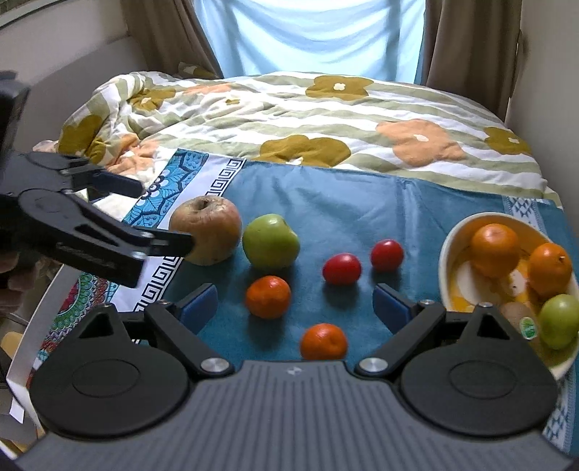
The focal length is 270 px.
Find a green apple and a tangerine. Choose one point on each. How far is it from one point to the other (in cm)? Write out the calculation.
Green apple: at (270, 244), depth ~ 23.6 cm
Tangerine: at (268, 296), depth ~ 21.4 cm
Difference in the image plane ~ 4.1 cm
Depth difference = 23.6 - 21.4 = 2.2 cm
Straight-line distance = sqrt(difference in the image plane**2 + depth difference**2) = sqrt(4.1**2 + 2.2**2) = 4.7 cm
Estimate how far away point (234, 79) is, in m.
1.177
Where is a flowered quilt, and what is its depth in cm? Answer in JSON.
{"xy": [292, 118], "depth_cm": 89.0}
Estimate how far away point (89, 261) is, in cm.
10.0
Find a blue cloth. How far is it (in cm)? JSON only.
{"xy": [364, 38], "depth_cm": 118.8}
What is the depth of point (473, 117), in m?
0.859
